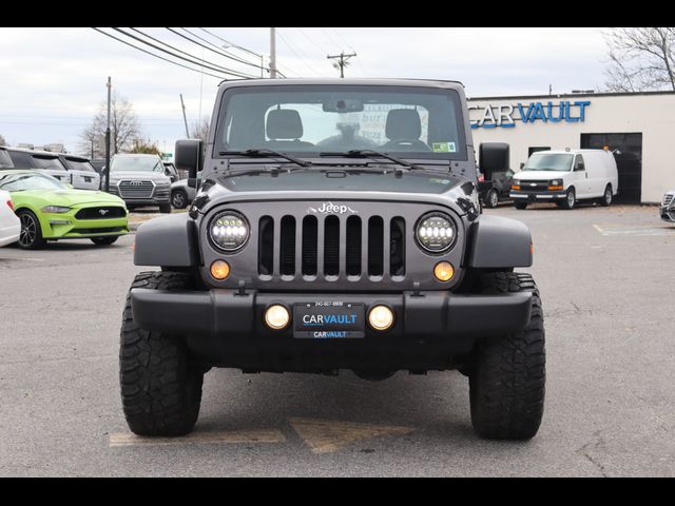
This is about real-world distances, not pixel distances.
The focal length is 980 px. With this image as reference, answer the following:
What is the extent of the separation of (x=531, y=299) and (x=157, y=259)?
1774 mm

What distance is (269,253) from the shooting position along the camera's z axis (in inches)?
183

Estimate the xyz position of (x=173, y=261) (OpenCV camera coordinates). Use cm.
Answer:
(-78, 4, 463)

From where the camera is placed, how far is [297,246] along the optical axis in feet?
15.0

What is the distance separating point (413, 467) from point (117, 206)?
1346 centimetres

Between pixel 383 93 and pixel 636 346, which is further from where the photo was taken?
pixel 636 346

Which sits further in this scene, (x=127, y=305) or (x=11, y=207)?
(x=11, y=207)

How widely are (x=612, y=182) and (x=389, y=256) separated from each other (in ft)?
110

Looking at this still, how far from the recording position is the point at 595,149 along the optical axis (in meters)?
39.2

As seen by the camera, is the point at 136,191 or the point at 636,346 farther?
the point at 136,191

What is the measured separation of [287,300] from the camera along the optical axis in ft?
14.8

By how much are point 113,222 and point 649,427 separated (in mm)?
13140

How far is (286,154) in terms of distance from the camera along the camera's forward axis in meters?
5.93

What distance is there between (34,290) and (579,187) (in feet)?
84.2

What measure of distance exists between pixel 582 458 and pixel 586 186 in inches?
1214

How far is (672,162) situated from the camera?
38.7 metres

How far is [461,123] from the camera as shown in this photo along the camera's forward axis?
20.1ft

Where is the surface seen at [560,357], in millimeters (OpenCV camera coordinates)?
(1683, 792, 7375)

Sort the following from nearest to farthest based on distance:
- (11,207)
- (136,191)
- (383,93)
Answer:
(383,93) < (11,207) < (136,191)

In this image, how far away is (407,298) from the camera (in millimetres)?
4492

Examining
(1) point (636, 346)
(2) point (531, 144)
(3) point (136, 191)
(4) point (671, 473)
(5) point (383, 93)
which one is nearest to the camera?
(4) point (671, 473)

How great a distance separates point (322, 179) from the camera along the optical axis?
5.13 meters

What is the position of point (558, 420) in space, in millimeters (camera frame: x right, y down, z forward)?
(1247, 943, 5516)
